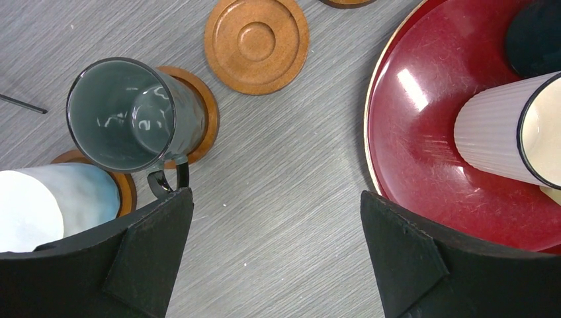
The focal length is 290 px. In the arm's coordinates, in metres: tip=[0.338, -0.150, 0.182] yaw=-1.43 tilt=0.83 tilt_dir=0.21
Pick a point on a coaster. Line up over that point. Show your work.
Coaster: at (256, 32)
Spot straight below the gripper: (288, 169)
Offset right in the picture ≈ -0.033 m
Offset up in the picture ≈ 0.143 m
Picture right, in the arm's axes = (cos(yaw), sin(yaw)) = (cos(-1.43), sin(-1.43)) = (0.140, -0.990)
Picture up, in the arm's axes = (-sin(yaw), cos(yaw)) = (0.990, 0.140)
Move = offset right × picture right + offset up × picture up = -0.033 × (0.140, -0.990) + 0.143 × (0.990, 0.140) = (0.137, 0.053) m
Goal = tip + move = (0.338, -0.150) + (0.137, 0.053) = (0.475, -0.097) m
Length of the move = √(0.137² + 0.053²) = 0.147 m
Already lined up (within 0.02 m)? 0.147 ≥ 0.02, so no
